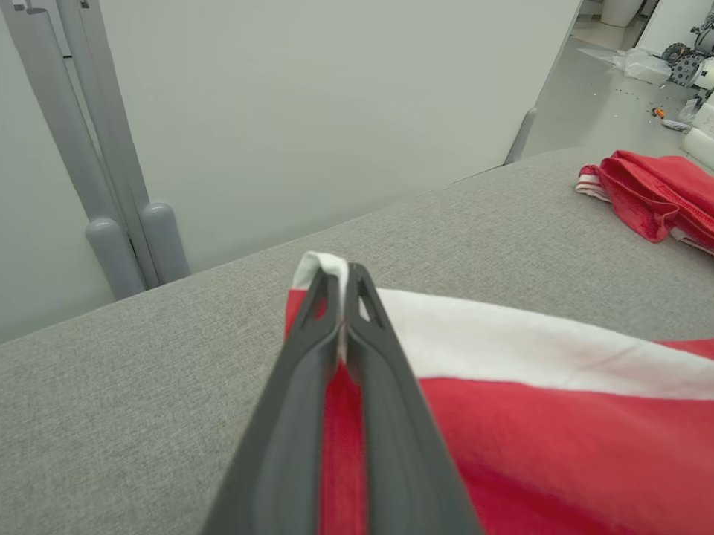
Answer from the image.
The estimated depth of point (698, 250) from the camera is 31.5 cm.
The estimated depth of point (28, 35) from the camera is 28.3 cm.
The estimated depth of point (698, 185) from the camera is 33.9 cm.
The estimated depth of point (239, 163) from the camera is 50.2 cm.
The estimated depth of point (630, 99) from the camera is 238.5 cm.
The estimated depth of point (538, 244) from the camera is 28.9 cm.
